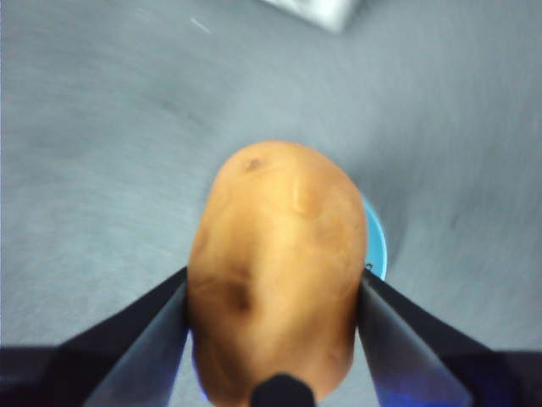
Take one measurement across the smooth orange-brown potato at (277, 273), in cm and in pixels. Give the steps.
True size ~ 5.2 cm
Endpoints: (187, 273), (362, 273)
Apparent size = 362 - 187 = 175 px
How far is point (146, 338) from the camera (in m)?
0.088
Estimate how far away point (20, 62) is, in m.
0.353
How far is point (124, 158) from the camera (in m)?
0.333
